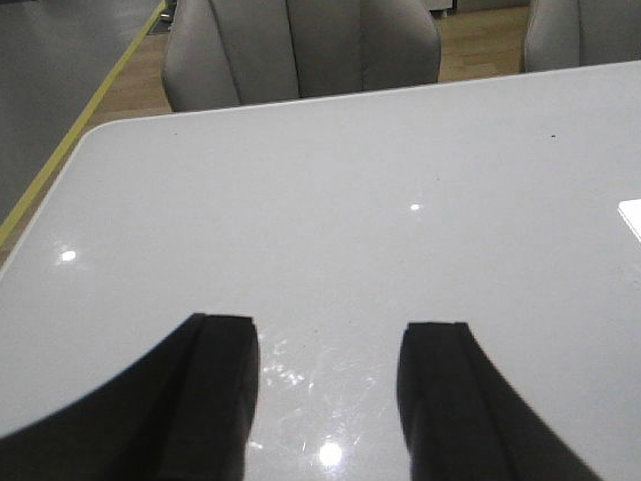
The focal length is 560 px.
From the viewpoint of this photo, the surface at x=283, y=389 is 43.6 cm away.
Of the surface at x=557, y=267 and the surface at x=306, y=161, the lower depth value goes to the surface at x=557, y=267.
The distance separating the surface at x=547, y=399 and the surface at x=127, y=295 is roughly 37.8 cm.
